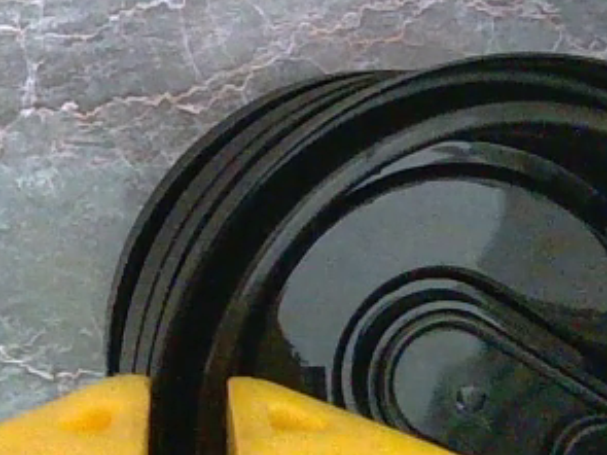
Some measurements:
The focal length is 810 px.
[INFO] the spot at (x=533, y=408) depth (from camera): 117mm
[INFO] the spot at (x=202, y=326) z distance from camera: 92mm
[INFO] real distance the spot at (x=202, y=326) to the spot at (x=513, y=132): 44mm
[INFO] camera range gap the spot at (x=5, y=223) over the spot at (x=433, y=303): 28mm
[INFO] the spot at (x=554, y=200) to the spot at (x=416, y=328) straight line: 27mm
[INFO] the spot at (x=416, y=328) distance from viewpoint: 112mm
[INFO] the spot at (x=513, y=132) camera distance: 100mm
